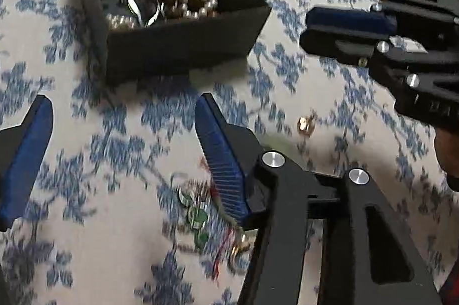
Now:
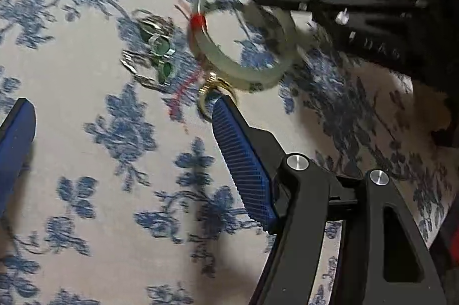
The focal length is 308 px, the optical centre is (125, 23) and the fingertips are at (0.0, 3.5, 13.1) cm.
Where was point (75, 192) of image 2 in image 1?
out of view
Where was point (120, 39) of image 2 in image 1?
[160, 209]
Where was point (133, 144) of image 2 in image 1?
[174, 300]
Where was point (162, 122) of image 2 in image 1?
[198, 281]
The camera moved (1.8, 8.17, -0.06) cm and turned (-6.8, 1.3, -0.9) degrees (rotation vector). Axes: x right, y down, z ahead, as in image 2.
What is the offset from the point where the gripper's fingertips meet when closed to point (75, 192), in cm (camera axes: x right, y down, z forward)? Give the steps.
Same point in image 1: out of view, so can't triangulate
Depth ≈ 11.4 cm
Right of the camera ≈ -2.1 cm
Down from the camera ≈ 7.1 cm
From the fingertips = (right, down, depth) - fingertips = (-2.1, 7.1, 11.4) - (0.0, 3.5, 13.1) = (-2.1, 3.6, -1.7) cm
If I closed now, would that point be between the fingertips? no
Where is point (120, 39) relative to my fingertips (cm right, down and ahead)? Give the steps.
Same point in image 1: (160, 209)
Lens distortion: too large to triangulate
Depth ≈ 17.0 cm
Right of the camera = (x - centre x) * depth / focal length = (120 - 125) * 17.0 / 308 = -0.3 cm
Down from the camera = (y - centre y) * depth / focal length = (39 - 23) * 17.0 / 308 = 0.9 cm
From the fingertips = (right, down, depth) - fingertips = (-0.3, 0.9, 17.0) - (0.0, 3.5, 13.1) = (-0.3, -2.6, 3.9) cm
If I closed now, would that point be between the fingertips? no
